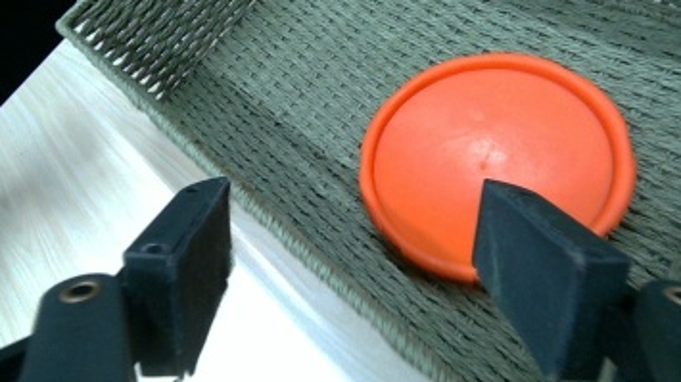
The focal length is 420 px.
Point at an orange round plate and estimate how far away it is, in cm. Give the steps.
Location: (493, 162)
Edges: (367, 205), (620, 114)
Span in pixels = √((620 - 367)² + (205 - 114)²) = 269 px
Physical span ≈ 14.7 cm
Depth = focal length · physical span / span in pixels = 420 · 14.7 / 269 = 23.0 cm
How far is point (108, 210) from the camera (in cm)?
37.9
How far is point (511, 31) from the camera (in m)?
0.294
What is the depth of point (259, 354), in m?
0.274
